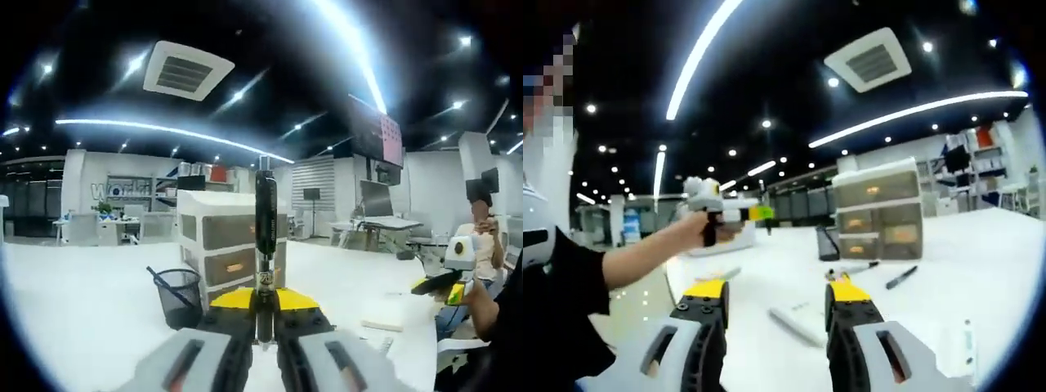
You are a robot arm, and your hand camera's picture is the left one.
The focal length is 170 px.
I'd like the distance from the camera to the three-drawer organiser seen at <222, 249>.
1.0 ft.
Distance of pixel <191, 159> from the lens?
17.1 ft.
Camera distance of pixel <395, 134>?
2.9 ft.
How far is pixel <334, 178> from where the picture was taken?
15.3 ft.
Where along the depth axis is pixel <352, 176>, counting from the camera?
14.3 ft.
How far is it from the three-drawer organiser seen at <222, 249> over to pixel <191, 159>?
18.8 ft.
